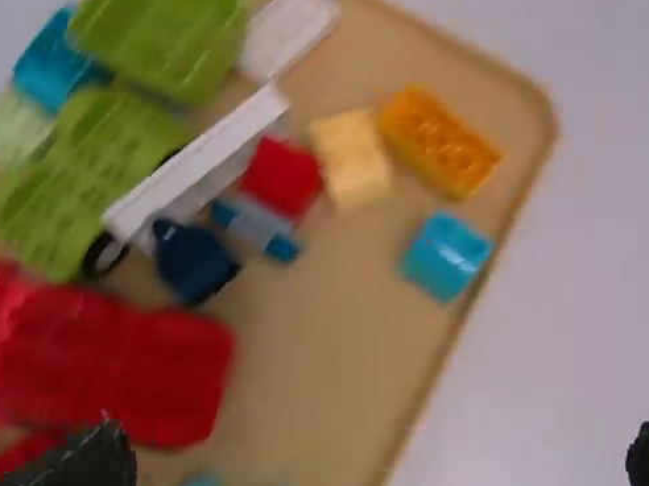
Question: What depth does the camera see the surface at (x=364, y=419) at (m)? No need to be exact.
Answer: Approximately 0.25m.

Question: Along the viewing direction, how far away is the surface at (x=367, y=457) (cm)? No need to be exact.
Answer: It's 24cm away.

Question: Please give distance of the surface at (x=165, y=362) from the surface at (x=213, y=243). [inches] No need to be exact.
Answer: Best guess: 2in.

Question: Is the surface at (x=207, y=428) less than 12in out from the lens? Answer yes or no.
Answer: yes

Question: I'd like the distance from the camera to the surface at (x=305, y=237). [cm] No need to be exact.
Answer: I'd estimate 27cm.

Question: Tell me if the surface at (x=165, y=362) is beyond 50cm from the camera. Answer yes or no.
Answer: no

